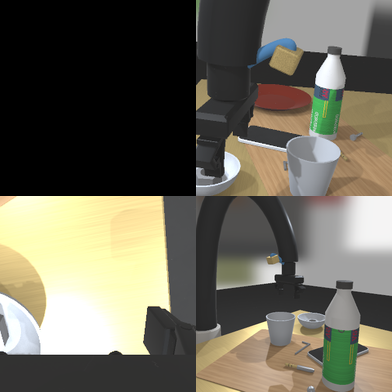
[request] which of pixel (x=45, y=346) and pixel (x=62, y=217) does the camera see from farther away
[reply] Pixel (x=45, y=346)
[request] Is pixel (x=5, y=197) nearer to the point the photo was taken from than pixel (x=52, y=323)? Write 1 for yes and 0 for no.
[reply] 1
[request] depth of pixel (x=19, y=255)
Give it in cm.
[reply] 22.1 centimeters
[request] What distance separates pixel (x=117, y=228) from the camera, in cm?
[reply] 22.5 centimeters
